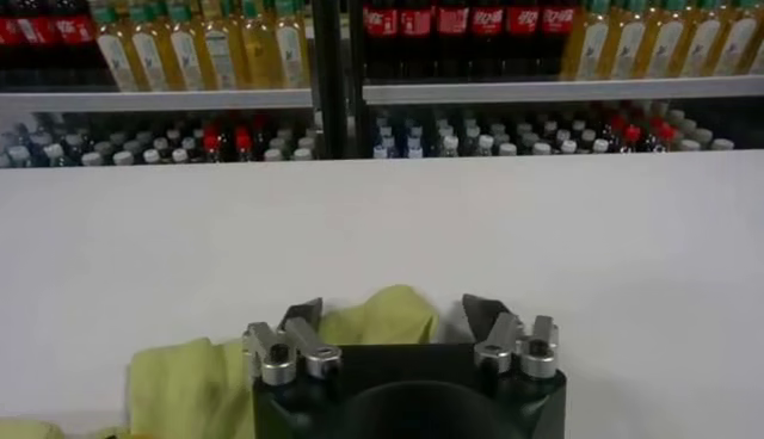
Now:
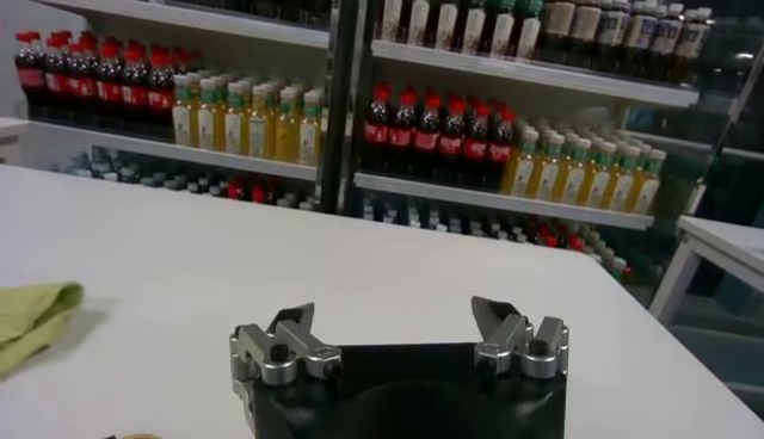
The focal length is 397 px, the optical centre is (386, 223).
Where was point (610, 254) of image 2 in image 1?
[707, 137]
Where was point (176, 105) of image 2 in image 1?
[100, 34]
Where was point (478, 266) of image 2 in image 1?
[637, 211]
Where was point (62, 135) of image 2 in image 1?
out of view
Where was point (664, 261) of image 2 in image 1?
out of view
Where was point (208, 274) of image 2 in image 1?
[133, 353]
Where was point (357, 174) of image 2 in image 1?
[366, 88]
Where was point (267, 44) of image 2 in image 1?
out of view
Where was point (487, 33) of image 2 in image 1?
out of view
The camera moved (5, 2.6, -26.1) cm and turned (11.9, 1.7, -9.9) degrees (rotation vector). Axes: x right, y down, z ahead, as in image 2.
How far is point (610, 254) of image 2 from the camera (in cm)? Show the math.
Match in image 1: (707, 137)
Lens distortion: small
With the camera's turn undone = (707, 137) rotated by (-11.9, -1.7, 9.9) degrees = (688, 275)
Disparity in x = 688 - 610 = 78 px
Pixels from centre = 688 - 386 = 302 px
Depth = (focal length · move right - pixels from centre · move ahead) / disparity = (397 · 5 - 302 · (-26.1)) / 78 = (1985 - (-7882.2)) / 78 = 9867.2 / 78 = 126.5 cm
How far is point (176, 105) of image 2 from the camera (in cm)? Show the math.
Match in image 1: (100, 34)
Lens distortion: small
With the camera's turn undone = (100, 34) rotated by (-11.9, -1.7, 9.9) degrees = (135, 81)
Disparity in x = 135 - 176 = -41 px
Pixels from centre = 135 - 386 = -251 px
Depth = (focal length · move right - pixels from centre · move ahead) / disparity = (397 · 5 - (-251) · (-26.1)) / (-41) = (1985 - 6551.1) / (-41) = -4566.1 / (-41) = 111.4 cm
